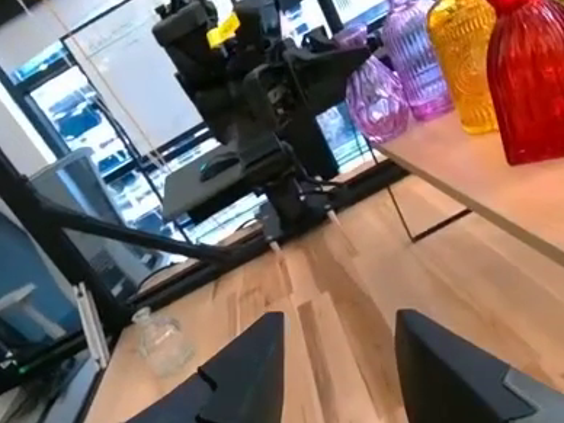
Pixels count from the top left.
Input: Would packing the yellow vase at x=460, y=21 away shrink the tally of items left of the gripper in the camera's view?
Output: No
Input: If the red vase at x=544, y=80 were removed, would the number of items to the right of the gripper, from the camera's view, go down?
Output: Yes
